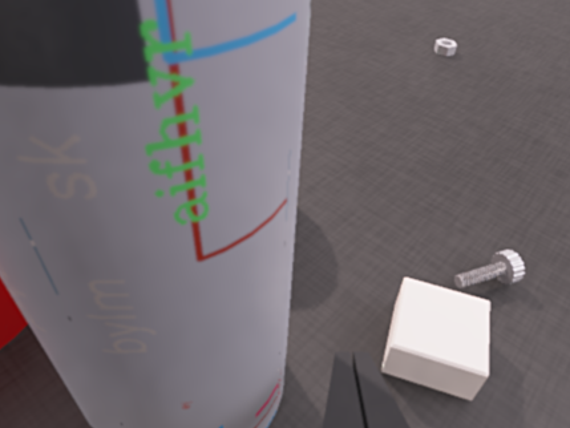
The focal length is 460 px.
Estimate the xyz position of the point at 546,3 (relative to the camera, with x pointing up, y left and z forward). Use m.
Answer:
(0.198, -0.246, 0.408)

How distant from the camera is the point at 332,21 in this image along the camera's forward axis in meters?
0.346

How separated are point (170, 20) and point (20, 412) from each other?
0.425 ft

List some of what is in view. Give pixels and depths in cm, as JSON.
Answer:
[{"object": "can", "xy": [121, 132], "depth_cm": 4.6}, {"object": "bolt", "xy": [500, 270], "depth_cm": 16.1}, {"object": "block", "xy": [439, 339], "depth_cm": 13.1}, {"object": "nut", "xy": [445, 47], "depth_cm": 30.7}]

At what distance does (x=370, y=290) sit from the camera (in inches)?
6.41

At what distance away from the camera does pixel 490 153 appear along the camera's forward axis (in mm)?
228

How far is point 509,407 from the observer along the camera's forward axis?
13.3 cm

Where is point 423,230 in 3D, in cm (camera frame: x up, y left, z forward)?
(-0.7, -5.7, 18.6)

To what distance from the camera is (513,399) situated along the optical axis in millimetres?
135

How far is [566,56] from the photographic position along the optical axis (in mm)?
322

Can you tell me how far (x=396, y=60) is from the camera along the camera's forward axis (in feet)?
0.991

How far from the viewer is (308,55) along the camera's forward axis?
0.989ft

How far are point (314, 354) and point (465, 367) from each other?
0.045 m
